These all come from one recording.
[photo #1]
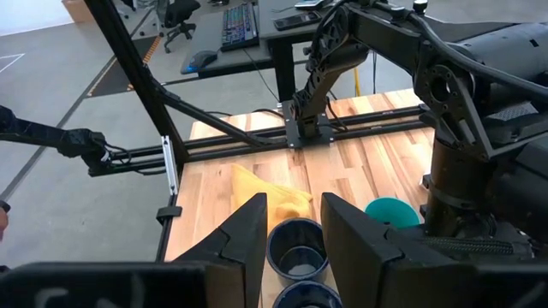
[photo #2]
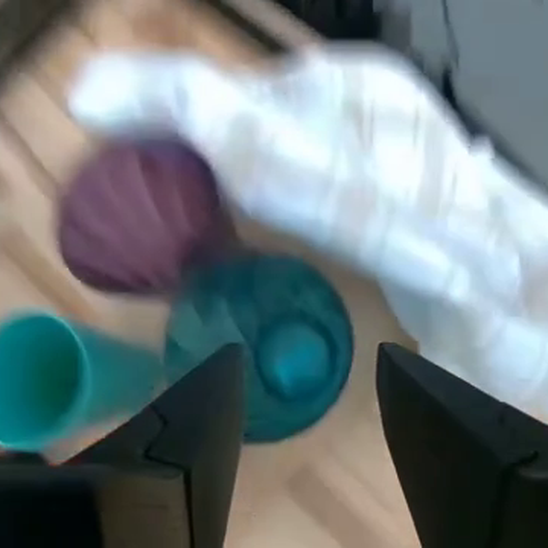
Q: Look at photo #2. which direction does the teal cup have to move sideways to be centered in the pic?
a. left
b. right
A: b.
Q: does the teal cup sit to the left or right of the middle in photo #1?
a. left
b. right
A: b.
